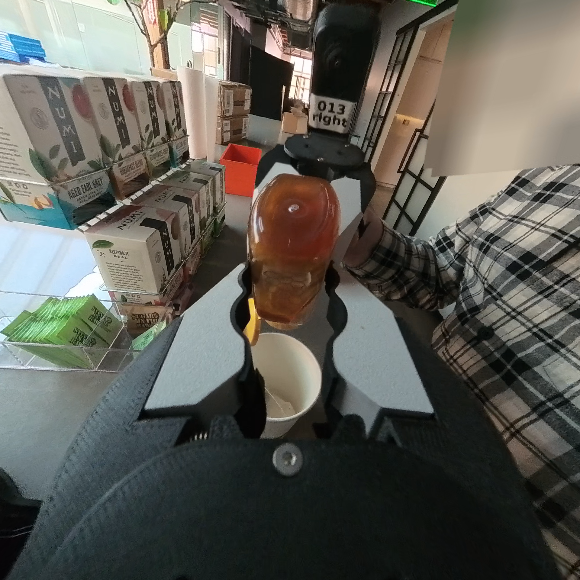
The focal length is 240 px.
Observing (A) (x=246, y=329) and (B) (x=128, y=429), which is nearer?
(B) (x=128, y=429)

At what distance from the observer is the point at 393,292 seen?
39.3cm

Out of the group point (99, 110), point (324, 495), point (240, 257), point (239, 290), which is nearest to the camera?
point (324, 495)

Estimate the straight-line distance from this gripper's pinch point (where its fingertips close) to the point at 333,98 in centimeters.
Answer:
15.5

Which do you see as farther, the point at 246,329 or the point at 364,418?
the point at 246,329

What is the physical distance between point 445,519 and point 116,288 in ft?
1.26

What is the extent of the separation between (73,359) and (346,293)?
339 millimetres

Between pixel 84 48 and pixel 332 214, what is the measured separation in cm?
688.0

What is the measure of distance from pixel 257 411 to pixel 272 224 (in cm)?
16.7

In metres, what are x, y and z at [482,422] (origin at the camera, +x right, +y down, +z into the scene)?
(0.047, 0.032, 0.059)

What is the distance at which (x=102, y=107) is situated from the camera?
0.29 meters

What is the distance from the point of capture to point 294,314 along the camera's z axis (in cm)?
14.4

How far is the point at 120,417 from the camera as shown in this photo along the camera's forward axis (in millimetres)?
60

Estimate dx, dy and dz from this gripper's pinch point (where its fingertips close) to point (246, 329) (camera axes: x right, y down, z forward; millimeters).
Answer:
(-30, 43, 19)

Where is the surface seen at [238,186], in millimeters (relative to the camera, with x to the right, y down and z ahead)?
(-171, -344, 808)

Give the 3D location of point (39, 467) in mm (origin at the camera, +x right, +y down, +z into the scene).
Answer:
(-233, 165, 226)

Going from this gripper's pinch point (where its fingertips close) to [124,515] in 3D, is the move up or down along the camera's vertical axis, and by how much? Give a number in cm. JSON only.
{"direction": "down", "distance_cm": 5.4}

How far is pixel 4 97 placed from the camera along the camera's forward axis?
0.20 m

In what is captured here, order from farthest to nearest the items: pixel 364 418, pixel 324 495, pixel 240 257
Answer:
pixel 240 257 → pixel 364 418 → pixel 324 495

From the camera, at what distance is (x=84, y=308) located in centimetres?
29.9

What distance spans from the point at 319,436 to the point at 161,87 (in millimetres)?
578

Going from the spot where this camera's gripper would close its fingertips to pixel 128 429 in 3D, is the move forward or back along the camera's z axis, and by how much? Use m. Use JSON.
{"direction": "back", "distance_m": 0.094}

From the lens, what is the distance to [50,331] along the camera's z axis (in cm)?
27.0

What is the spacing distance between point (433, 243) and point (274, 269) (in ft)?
1.24

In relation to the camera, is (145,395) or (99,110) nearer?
(145,395)

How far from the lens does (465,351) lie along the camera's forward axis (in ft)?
0.86

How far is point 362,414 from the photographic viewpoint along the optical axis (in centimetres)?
6.5
